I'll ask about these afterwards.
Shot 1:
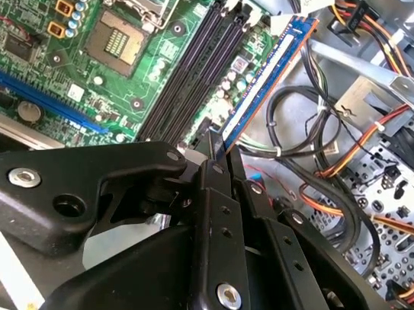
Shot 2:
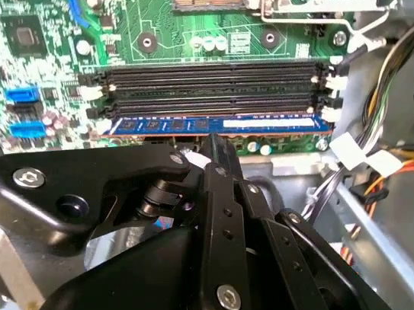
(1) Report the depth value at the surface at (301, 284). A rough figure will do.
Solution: Somewhere near 76 mm.
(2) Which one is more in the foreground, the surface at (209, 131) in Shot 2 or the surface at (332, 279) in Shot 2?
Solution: The nearer one is the surface at (332, 279) in Shot 2.
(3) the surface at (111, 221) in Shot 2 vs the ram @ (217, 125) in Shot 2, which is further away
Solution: The farther one is the ram @ (217, 125) in Shot 2.
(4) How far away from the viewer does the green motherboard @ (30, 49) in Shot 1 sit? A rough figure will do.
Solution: It's 251 mm away.
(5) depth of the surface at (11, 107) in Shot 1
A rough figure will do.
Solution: The surface at (11, 107) in Shot 1 sits about 274 mm away.
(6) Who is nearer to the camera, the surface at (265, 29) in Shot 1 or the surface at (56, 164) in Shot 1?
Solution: The surface at (56, 164) in Shot 1 is closer.
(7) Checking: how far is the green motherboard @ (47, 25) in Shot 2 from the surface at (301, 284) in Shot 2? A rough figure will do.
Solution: About 190 mm, straight-line.
